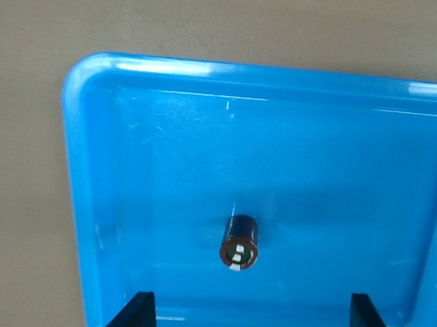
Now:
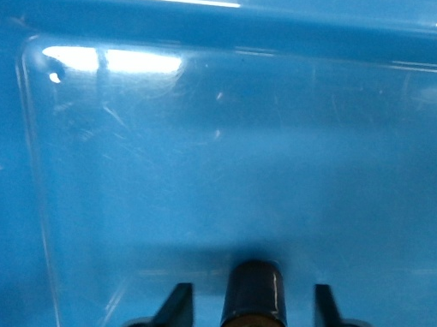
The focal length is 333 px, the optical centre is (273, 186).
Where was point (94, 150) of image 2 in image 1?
[150, 149]
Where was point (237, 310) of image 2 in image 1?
[231, 235]
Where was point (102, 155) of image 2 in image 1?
[154, 152]
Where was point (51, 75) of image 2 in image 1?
[129, 109]
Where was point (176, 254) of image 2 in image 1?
[194, 211]
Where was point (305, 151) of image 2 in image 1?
[269, 150]
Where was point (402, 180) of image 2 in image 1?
[326, 167]
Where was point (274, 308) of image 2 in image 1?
[251, 237]
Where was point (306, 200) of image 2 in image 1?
[270, 179]
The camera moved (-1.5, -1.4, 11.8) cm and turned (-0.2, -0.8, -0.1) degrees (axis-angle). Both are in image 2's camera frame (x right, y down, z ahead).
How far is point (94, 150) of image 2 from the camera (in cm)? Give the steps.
Same point in image 1: (150, 149)
Lens distortion: small
Without the rotation = (150, 149) rotated by (0.2, 0.8, 0.1) degrees = (155, 148)
Disparity in x = 155 − 94 = 61 px
Pixels from centre = 155 − 273 = -118 px
Depth = (focal length × move right − pixels from centre × move ahead) ÷ disparity = (333 × (-1.5) − (-118) × 11.8) ÷ 61 = (-499.5 − (-1392.4)) ÷ 61 = 892.9 ÷ 61 = 14.6 cm
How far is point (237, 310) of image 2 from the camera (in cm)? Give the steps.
Same point in image 1: (231, 235)
Lens distortion: small
Without the rotation = (231, 235) rotated by (0.2, 0.8, 0.1) degrees = (236, 234)
Disparity in y = 234 − 310 = -76 px
Pixels from centre = 234 − 186 = 48 px
Depth = (focal length × move down − pixels from centre × move ahead) ÷ disparity = (333 × (-1.4) − 48 × 11.8) ÷ (-76) = (-466.2 − 566.4) ÷ (-76) = -1032.6 ÷ (-76) = 13.6 cm
